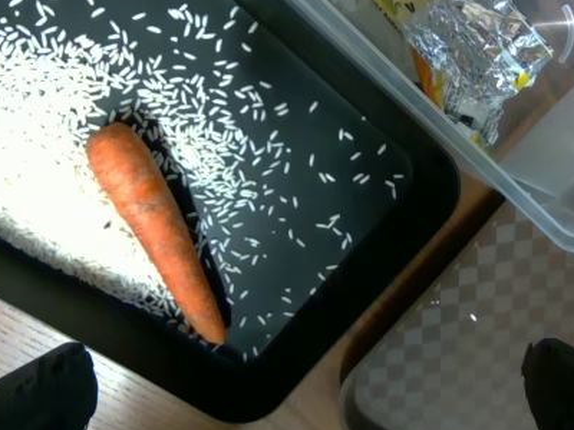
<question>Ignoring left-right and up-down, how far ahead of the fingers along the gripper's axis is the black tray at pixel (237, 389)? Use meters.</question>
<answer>Estimated 0.133 m.</answer>
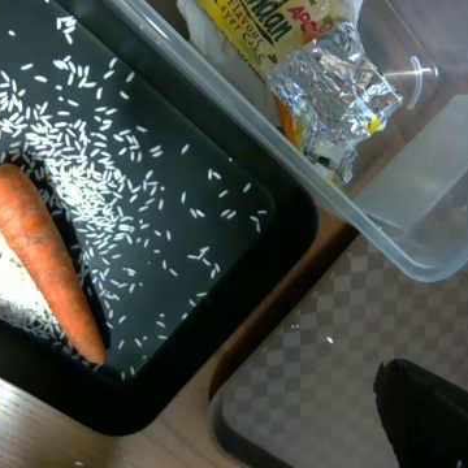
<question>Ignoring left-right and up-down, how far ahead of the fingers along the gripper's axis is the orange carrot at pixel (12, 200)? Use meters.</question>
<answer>Estimated 0.133 m.</answer>
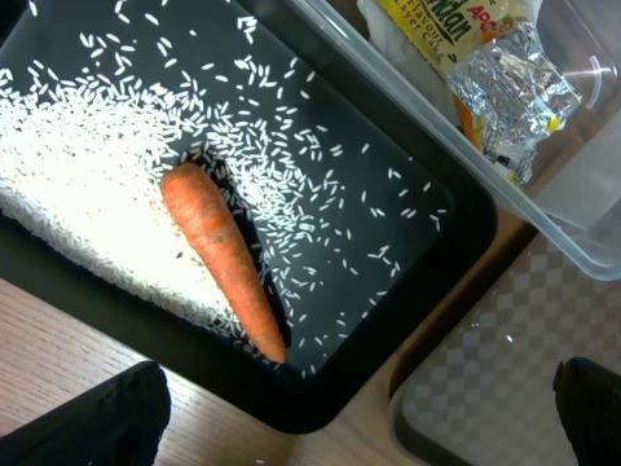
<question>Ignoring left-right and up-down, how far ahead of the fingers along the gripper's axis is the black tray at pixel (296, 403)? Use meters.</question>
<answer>Estimated 0.133 m.</answer>
